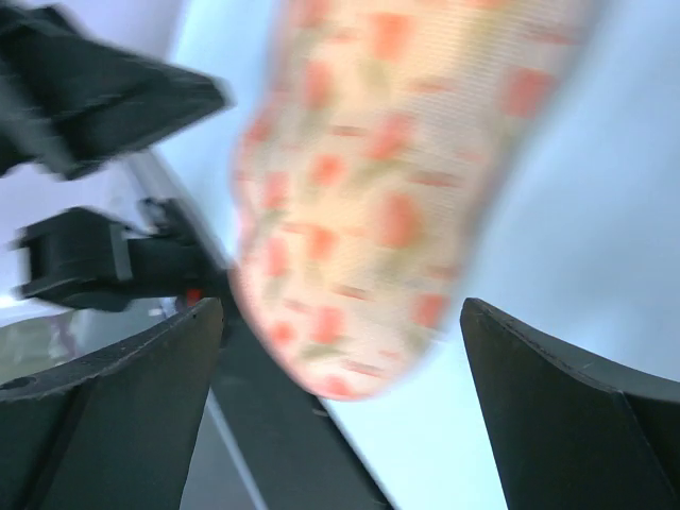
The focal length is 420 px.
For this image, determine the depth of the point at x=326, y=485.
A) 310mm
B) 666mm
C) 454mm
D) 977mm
A
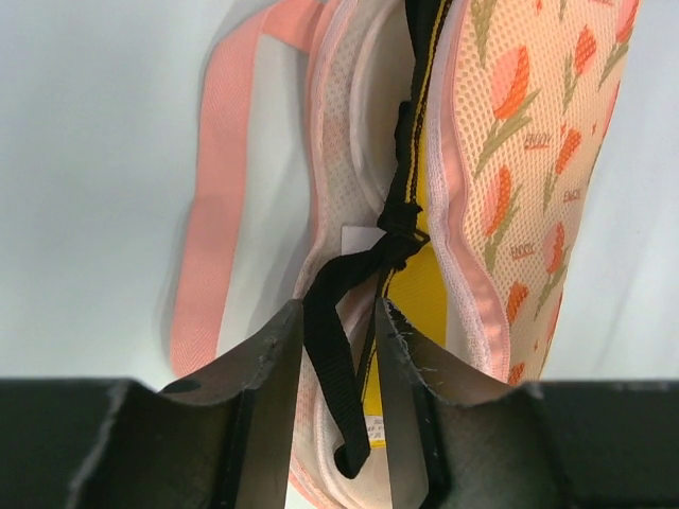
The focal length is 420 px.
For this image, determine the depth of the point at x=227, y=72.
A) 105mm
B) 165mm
B
